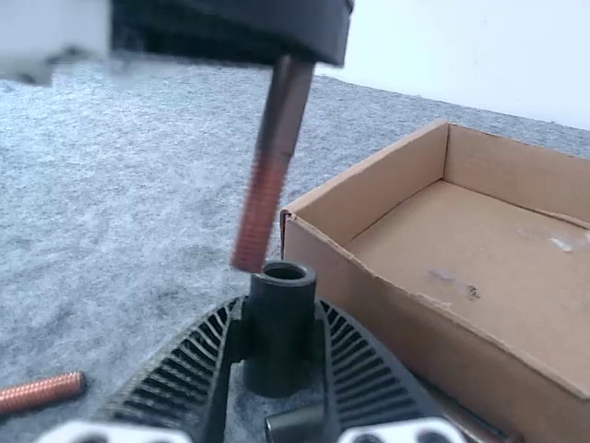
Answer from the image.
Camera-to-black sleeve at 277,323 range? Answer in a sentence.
The black sleeve at 277,323 appears at a camera distance of 12 cm.

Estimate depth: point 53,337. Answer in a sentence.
The depth of point 53,337 is 19 cm.

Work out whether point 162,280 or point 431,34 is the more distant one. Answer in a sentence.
Of point 162,280 and point 431,34, the one sitting further away is point 431,34.

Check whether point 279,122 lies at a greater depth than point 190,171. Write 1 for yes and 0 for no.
0

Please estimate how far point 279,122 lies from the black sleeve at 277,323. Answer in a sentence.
The actual distance between point 279,122 and the black sleeve at 277,323 is close to 6 cm.

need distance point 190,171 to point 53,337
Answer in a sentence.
The 3D distance between point 190,171 and point 53,337 comes to 16 cm.

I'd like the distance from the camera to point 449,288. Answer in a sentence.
From the viewpoint of this photo, point 449,288 is 23 cm away.

